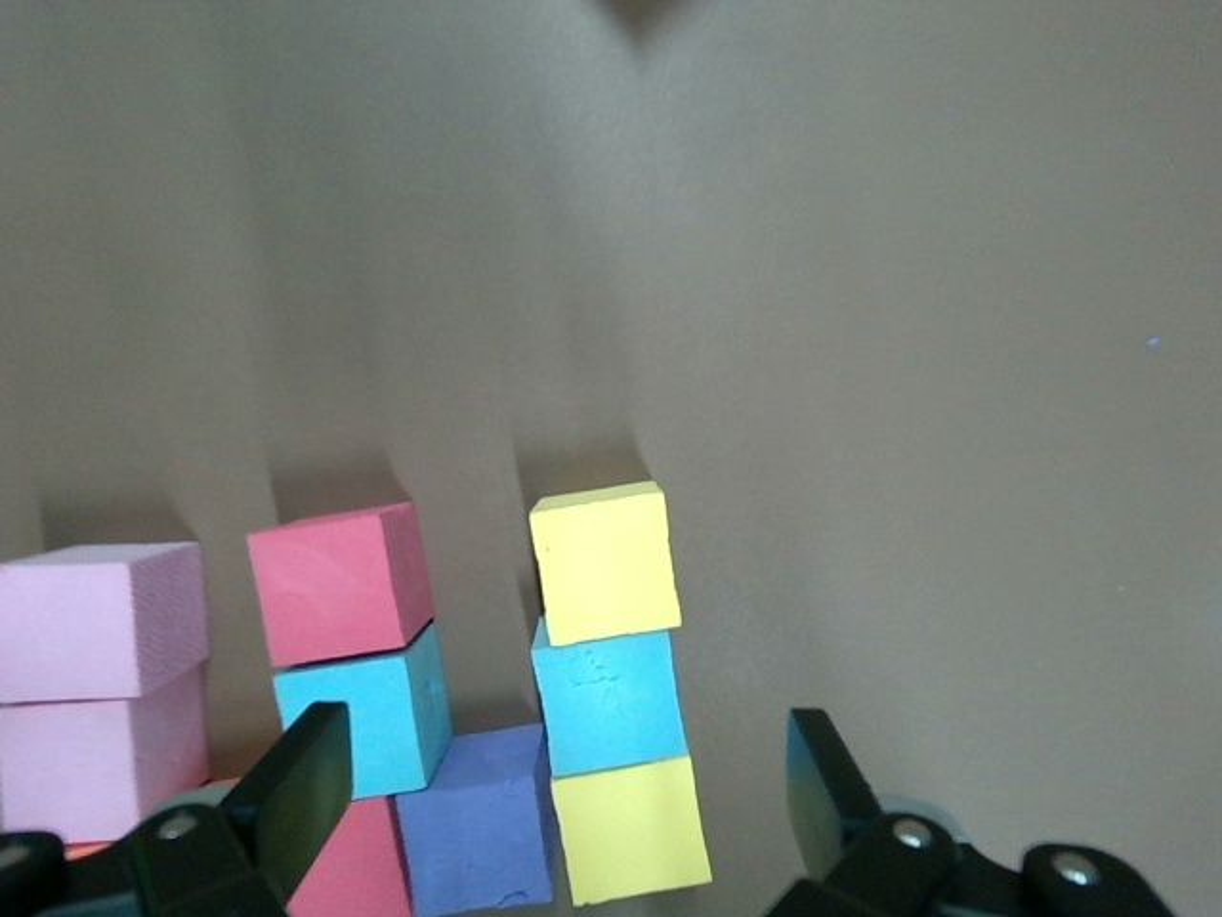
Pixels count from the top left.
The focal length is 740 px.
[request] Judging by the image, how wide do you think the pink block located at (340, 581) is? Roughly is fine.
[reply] approximately 76 millimeters
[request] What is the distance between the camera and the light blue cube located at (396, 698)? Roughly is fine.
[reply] approximately 321 millimeters
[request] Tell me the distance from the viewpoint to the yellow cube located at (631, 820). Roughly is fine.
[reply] approximately 323 millimeters
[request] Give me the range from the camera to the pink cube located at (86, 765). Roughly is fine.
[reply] approximately 321 millimeters
